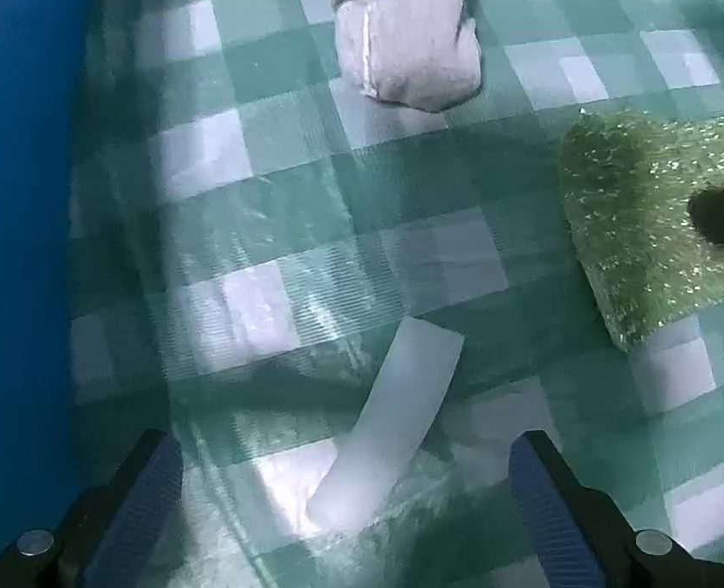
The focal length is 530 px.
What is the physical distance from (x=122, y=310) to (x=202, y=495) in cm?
6.8

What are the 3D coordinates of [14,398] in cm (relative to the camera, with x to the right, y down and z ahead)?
(-9.5, 2.9, 11.9)

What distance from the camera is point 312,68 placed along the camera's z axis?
0.181m

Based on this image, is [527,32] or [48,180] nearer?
[48,180]

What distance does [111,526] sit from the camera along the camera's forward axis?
0.075 metres

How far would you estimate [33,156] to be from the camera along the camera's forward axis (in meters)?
0.140

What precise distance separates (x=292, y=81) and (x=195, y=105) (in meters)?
0.037

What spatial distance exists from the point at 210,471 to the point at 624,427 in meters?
0.142

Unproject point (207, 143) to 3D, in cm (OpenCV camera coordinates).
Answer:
(-5.5, -5.4, 17.5)

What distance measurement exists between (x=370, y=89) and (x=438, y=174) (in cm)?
4.0

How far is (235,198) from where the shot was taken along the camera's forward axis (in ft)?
0.565

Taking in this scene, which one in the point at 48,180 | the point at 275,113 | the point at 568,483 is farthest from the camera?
the point at 275,113

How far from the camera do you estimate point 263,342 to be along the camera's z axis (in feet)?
0.541

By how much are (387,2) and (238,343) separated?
11.7 centimetres

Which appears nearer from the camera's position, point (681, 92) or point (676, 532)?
point (676, 532)

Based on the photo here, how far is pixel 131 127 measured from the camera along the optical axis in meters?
0.175

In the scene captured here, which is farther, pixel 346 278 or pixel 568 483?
pixel 346 278

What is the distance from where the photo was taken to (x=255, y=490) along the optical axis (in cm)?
15.7

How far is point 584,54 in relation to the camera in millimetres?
186

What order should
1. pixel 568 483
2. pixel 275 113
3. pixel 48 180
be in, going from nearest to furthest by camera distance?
pixel 568 483
pixel 48 180
pixel 275 113

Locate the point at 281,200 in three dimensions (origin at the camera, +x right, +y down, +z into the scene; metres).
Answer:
(-0.027, -0.032, 0.172)

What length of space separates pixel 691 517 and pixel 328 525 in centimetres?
13.8

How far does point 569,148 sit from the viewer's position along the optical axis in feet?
0.582
